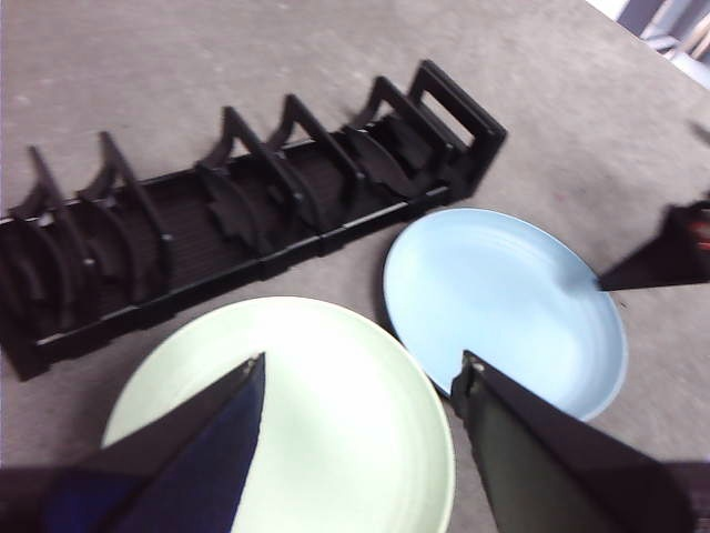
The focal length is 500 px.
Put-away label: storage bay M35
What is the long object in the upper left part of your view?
A black slotted rack
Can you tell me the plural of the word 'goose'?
The plural of 'goose' is 'geese'.
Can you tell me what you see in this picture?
A pale green plate and a light blue plate lie on a grey surface beside a black slotted rack, with dark gripper fingers in the foreground and another dark gripper-like tip at the right.
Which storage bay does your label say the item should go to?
It should go to storage bay M35.
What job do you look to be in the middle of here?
Putting plates in a rack
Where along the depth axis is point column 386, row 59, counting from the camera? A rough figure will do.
Approximately 61 centimeters.
